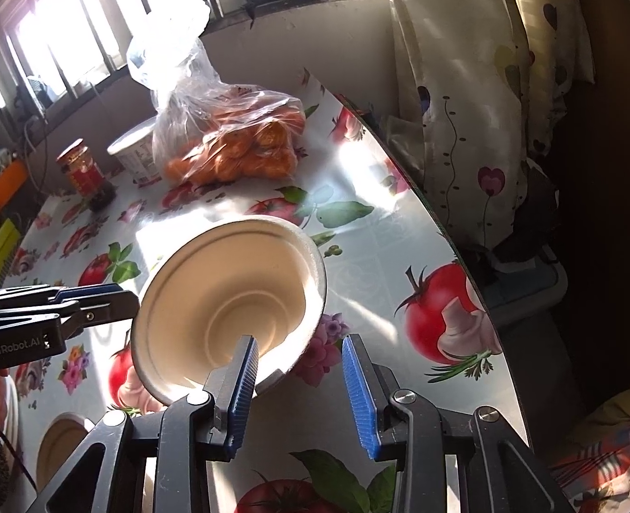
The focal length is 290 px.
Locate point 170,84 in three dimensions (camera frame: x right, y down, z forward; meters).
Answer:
(-0.131, -0.162, 0.204)

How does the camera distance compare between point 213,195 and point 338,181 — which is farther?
point 213,195

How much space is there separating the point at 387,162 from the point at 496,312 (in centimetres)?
42.7

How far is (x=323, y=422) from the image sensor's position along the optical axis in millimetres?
144

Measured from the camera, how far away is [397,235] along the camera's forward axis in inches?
8.51

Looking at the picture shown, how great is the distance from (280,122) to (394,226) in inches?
6.84

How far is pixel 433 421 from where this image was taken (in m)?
0.07

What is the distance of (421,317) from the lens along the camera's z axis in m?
0.17

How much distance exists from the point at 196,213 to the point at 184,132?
0.397 feet

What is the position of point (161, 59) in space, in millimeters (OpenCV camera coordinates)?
(-143, -193, 195)

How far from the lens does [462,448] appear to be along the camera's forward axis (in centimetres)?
6.1

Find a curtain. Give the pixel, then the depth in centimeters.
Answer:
(459,93), 29.7 centimeters

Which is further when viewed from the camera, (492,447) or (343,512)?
(343,512)

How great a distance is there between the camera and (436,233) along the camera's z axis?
7.59 inches

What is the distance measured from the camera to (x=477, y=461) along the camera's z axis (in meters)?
0.05

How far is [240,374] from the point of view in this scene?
0.09m

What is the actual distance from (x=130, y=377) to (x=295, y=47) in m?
0.61

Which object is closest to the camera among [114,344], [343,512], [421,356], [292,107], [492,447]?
[492,447]
